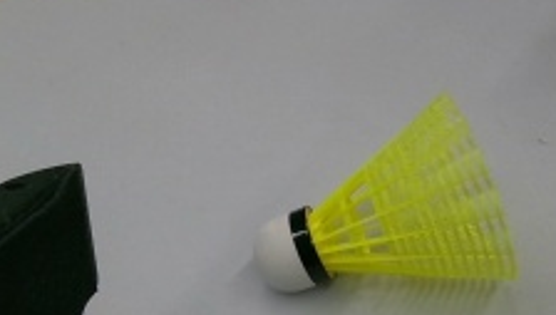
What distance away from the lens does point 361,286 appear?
187 mm

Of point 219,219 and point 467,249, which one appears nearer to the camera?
point 467,249

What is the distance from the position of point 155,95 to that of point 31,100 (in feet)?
0.224

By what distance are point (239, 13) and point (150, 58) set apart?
6.6cm

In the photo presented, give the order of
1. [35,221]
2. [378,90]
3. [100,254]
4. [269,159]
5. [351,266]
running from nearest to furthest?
1. [35,221]
2. [351,266]
3. [100,254]
4. [269,159]
5. [378,90]

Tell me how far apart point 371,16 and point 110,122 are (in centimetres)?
16.4

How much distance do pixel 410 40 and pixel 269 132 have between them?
0.107 meters

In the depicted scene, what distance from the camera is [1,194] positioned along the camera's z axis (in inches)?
3.27

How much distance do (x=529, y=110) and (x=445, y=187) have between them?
0.122m

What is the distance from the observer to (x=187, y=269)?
0.663 feet

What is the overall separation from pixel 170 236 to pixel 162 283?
2.2cm

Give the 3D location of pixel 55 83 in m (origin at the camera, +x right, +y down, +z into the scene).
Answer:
(-0.122, -0.041, 0.310)

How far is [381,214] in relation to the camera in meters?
0.162

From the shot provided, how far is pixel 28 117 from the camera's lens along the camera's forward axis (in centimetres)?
28.7

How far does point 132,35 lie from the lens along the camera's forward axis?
341mm

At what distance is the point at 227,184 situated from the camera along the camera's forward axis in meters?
0.234

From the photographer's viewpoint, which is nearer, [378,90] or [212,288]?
[212,288]

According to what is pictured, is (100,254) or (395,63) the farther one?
(395,63)

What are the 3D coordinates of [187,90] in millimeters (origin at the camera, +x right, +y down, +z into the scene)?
(-47, -35, 291)

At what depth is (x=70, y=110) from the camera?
28.8 centimetres

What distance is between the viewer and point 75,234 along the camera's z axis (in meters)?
0.089

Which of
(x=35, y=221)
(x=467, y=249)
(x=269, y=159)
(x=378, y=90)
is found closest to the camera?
(x=35, y=221)

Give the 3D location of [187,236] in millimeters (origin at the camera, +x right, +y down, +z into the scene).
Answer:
(-35, 31, 214)
